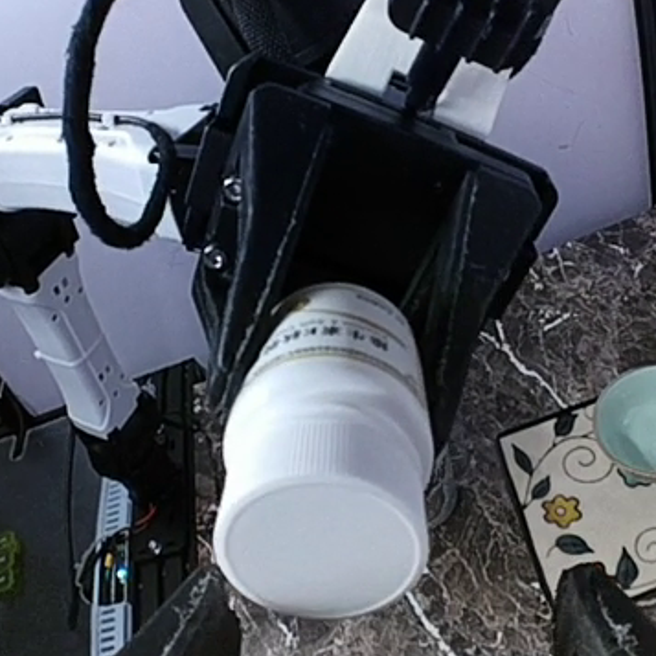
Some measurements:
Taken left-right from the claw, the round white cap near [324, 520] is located 9 millimetres left.
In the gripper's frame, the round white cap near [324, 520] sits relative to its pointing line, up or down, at 28 millimetres up.
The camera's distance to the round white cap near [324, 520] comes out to 74 millimetres.
